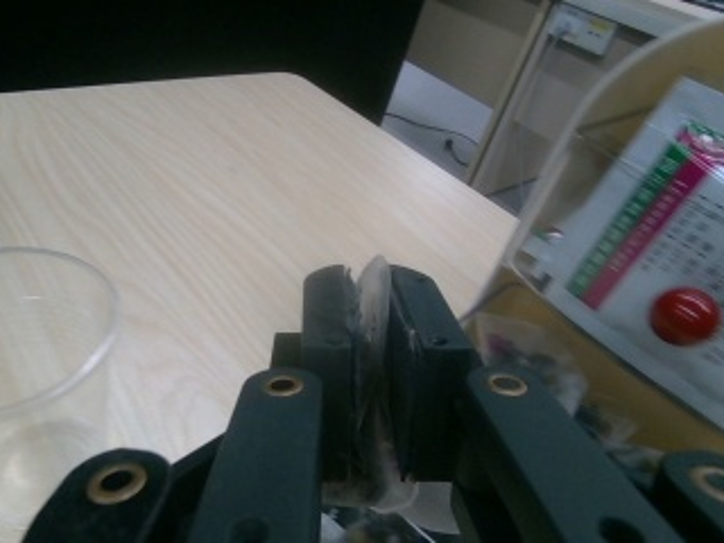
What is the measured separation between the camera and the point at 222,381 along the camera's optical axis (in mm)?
250

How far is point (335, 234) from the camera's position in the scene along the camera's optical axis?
367mm

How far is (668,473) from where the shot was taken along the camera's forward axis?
0.193 feet

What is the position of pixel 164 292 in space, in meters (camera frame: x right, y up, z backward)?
(-0.118, -0.013, -0.283)

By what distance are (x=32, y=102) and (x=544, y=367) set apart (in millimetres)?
444

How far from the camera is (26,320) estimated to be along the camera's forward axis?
0.173 metres

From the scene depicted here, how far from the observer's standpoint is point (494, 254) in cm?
40.0

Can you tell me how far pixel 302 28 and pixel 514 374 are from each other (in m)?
1.100

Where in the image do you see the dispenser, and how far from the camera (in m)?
(700, 261), 0.149 m

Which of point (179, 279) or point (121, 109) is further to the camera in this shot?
point (121, 109)

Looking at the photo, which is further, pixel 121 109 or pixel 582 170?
pixel 121 109

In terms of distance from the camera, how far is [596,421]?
0.699ft

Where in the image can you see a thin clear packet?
(376, 270)

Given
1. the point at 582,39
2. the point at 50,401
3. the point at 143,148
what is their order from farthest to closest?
the point at 582,39
the point at 143,148
the point at 50,401

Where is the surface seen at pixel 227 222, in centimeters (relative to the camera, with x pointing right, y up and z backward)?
(-9.6, 3.5, -34.4)

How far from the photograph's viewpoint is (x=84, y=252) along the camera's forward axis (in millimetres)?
291

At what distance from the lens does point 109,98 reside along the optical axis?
43.3 centimetres

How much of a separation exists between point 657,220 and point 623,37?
54.41 inches

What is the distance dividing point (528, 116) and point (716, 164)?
1.456 meters
